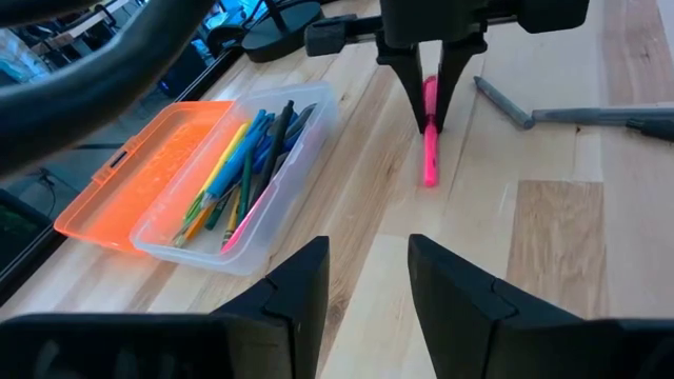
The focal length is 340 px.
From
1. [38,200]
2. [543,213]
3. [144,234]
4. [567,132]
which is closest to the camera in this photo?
[543,213]

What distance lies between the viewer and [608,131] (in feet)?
0.757

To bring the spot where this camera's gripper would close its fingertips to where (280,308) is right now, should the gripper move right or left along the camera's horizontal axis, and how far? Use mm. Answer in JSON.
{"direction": "left", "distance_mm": 21}

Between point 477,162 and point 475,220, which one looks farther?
point 477,162

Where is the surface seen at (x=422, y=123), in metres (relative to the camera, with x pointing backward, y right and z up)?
(-0.287, 0.070, 0.059)

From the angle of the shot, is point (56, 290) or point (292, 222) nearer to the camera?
point (292, 222)

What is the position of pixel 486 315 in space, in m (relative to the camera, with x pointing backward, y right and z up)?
(-0.060, 0.026, -0.022)

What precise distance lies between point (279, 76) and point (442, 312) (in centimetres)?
48.2

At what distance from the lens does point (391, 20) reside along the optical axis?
19.1cm

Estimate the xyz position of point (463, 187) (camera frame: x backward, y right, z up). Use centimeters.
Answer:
(-24.5, 9.0, 0.4)

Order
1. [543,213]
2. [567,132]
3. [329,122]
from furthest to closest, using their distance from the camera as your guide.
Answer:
[329,122], [567,132], [543,213]

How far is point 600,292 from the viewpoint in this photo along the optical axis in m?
0.171

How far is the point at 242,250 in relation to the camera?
244 millimetres

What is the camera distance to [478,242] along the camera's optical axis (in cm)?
21.3

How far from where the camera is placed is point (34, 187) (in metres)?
2.560

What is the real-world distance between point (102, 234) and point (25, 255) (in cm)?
11.8

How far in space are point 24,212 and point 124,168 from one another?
259.8cm

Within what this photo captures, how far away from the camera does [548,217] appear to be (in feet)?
0.679

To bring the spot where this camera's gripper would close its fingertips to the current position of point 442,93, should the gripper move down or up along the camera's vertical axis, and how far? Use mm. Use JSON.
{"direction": "up", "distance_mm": 97}

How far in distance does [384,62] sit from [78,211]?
1.205 feet

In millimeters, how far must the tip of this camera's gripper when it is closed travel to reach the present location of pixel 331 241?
150

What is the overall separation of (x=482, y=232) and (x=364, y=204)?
9.0 centimetres

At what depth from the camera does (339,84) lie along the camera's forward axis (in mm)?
416

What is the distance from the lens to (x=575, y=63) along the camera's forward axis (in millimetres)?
287

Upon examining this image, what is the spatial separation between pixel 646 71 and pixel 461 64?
5.59 inches

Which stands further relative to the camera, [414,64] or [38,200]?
[38,200]

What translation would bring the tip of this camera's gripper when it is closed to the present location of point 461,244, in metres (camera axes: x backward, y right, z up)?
(-0.107, 0.068, -0.014)
